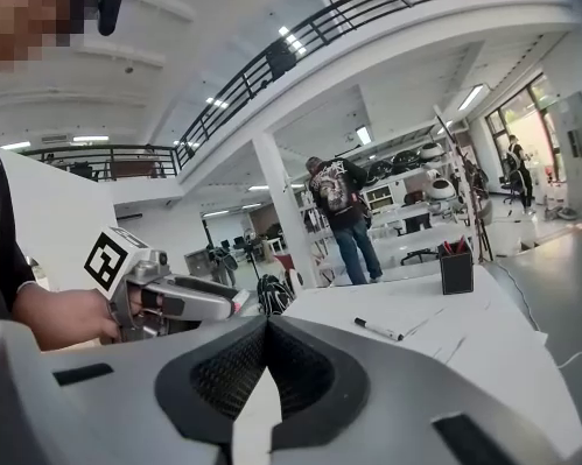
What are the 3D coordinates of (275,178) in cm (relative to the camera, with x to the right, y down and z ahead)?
(-19.8, -72.7, 231.7)

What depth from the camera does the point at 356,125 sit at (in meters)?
3.379

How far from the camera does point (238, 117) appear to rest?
2.264 metres

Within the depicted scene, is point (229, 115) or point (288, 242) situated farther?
point (229, 115)

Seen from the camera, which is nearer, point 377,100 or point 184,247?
point 377,100

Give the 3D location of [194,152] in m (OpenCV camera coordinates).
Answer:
(-2.276, -1.941, 3.618)

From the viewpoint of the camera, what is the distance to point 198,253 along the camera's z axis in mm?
4735

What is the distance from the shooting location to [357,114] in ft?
9.848

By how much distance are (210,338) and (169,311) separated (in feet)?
0.427

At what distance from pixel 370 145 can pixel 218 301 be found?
2.178 metres

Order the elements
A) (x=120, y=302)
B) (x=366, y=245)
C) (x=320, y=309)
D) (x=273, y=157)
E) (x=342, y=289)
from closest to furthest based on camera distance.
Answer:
(x=120, y=302)
(x=320, y=309)
(x=342, y=289)
(x=366, y=245)
(x=273, y=157)

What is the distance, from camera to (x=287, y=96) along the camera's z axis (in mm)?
1940

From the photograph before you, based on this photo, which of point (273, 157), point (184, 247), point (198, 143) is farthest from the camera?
point (184, 247)

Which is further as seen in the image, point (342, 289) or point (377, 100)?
point (377, 100)

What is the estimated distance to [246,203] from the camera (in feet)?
17.459

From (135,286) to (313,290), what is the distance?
0.716 metres

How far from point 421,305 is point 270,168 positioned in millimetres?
2290

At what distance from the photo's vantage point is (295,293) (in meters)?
2.151

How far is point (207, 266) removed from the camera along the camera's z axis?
4.845 meters

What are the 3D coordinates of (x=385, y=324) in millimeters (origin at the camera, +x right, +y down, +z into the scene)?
(252, 240, 411)

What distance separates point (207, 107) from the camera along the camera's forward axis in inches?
110.04

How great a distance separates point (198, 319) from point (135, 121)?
7.467 meters

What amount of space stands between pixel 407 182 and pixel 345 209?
567.4cm
